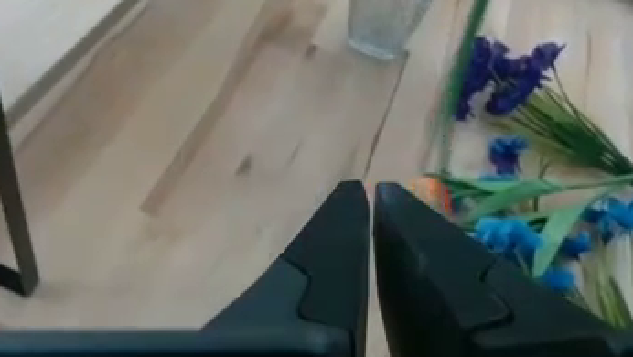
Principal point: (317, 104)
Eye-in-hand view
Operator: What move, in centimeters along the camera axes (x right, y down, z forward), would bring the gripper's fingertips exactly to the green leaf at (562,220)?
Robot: (15.5, 5.9, 28.9)
